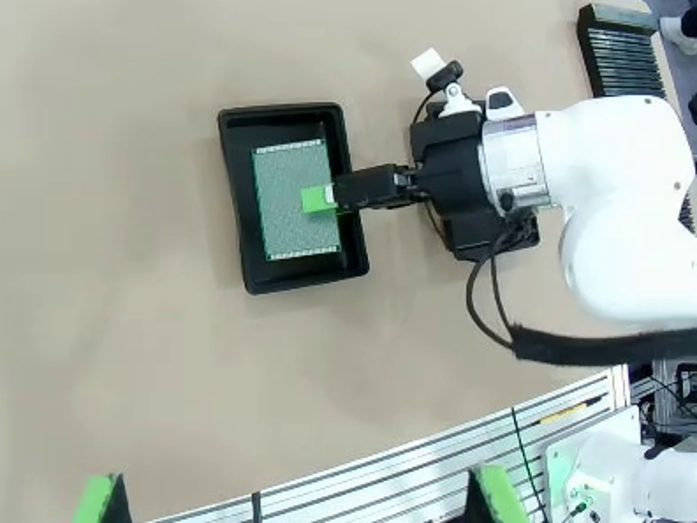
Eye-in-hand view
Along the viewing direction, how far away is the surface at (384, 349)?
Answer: It's roughly 71.0 centimetres from the lens.
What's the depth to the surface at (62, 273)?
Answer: The surface at (62, 273) sits about 55.9 centimetres away.
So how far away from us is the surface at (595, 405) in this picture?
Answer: The surface at (595, 405) sits about 104.4 centimetres away.
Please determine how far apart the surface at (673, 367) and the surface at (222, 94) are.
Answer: It comes to 199.7 centimetres.
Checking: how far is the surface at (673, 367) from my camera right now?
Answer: Somewhere near 205.5 centimetres.
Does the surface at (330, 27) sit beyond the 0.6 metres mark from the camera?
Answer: yes
